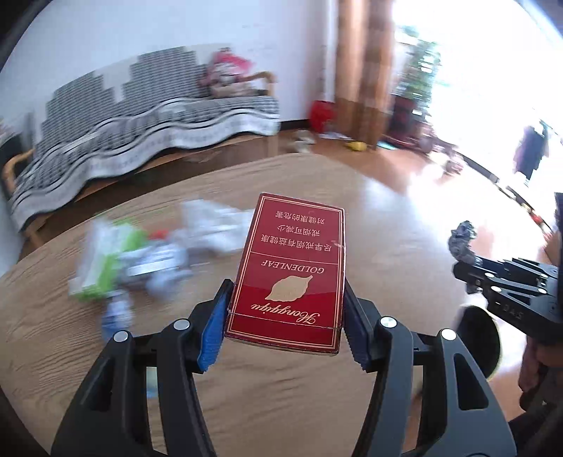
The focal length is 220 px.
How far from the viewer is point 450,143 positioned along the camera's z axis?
1662 mm

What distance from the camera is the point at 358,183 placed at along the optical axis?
0.453m

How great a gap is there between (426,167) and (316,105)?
1317 millimetres

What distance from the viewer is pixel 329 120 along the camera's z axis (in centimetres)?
207.5

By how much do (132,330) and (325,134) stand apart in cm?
231.0

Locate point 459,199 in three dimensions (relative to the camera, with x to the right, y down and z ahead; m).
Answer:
(1.471, -0.240, 1.336)

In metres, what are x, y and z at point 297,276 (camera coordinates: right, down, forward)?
(0.008, 0.024, 0.106)

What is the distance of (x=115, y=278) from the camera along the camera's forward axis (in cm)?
20.2

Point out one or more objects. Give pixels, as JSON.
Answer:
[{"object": "table", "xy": [53, 316]}]

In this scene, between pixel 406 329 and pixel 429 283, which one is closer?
pixel 406 329

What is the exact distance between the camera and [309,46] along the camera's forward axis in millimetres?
1631

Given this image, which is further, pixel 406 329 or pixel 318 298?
pixel 318 298

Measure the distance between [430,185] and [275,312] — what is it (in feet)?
6.129

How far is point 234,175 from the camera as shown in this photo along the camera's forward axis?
449 mm

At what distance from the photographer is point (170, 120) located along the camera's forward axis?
0.834 m

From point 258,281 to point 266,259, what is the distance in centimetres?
1.3

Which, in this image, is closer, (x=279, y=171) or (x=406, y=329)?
(x=406, y=329)

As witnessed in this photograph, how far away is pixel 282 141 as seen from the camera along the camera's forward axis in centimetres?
184.3
